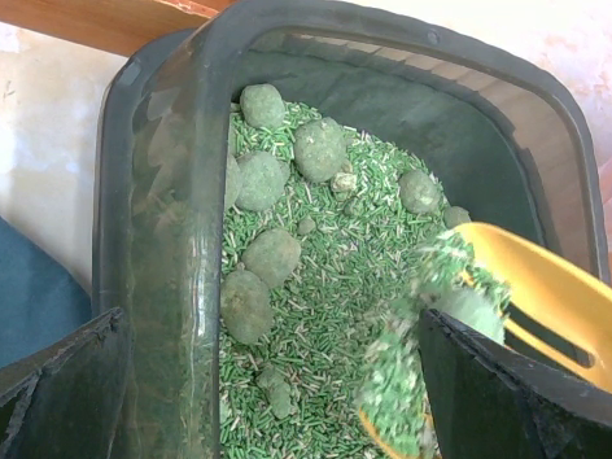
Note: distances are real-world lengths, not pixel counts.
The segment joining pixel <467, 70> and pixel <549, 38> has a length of 0.339 m.
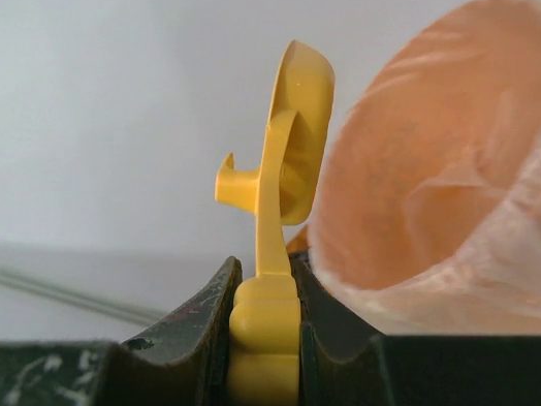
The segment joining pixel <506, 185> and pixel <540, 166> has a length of 0.207 m.
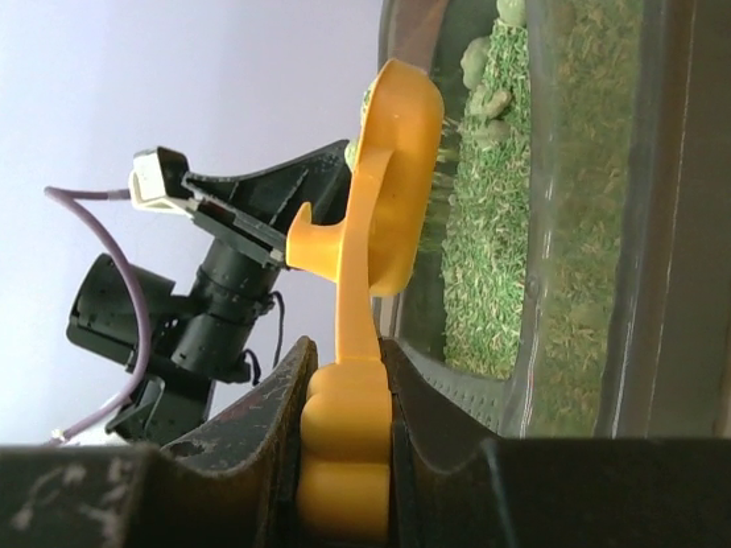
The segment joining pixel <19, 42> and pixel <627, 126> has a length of 0.870 m.
